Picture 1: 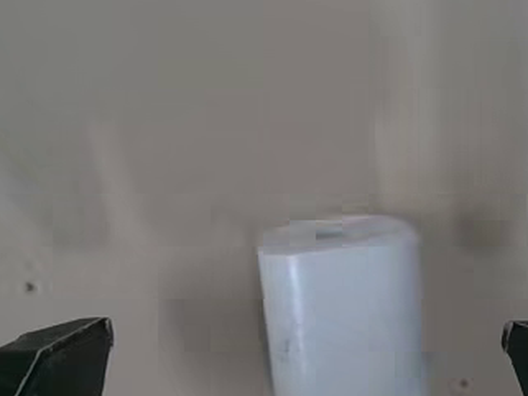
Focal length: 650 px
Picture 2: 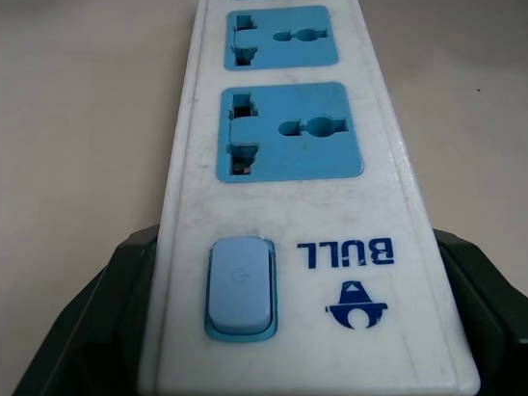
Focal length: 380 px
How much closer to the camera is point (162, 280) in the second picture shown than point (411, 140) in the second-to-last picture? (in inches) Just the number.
2.1

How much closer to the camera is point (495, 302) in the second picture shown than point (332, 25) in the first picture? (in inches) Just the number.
2.3

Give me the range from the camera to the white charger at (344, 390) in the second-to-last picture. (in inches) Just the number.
3.8

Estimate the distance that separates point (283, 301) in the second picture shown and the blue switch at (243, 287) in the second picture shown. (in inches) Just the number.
0.3

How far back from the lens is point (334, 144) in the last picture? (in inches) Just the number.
3.4

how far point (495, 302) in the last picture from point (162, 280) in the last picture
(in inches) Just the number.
2.3

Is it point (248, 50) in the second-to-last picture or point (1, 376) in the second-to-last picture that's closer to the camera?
point (1, 376) in the second-to-last picture

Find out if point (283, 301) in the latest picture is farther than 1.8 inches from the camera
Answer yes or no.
yes

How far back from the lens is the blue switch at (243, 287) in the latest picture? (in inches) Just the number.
2.6

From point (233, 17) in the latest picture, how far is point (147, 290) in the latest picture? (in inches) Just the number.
3.5

